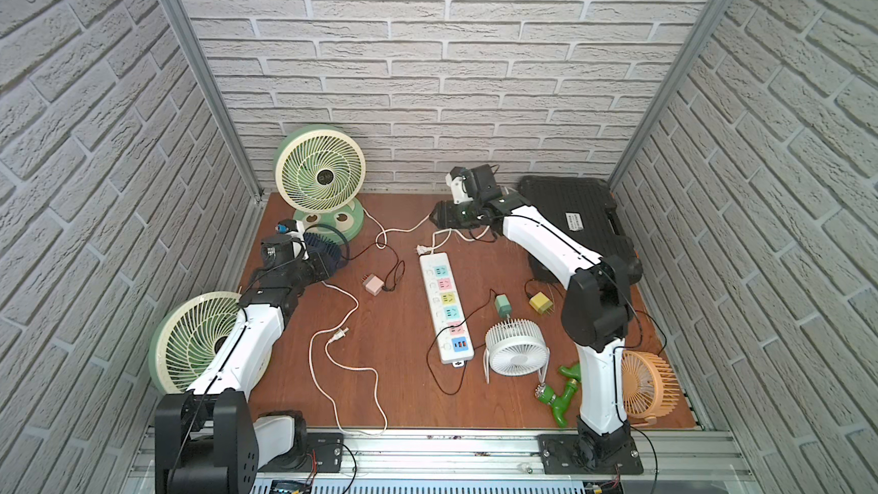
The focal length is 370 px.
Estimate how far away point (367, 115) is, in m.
1.044
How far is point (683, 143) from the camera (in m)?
0.923
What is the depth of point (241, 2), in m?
0.820
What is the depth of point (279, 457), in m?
0.686
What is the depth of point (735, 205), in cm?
76.7
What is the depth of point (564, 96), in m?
1.003
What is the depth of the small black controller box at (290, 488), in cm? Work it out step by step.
Endpoints: (270, 488), (311, 488)
True span ≈ 8.4 cm
Apparent span = 311 - 270 = 41 px
Distance from the camera = focal length * true span / apparent span = 370 * 8.4 / 41 = 75.8 cm
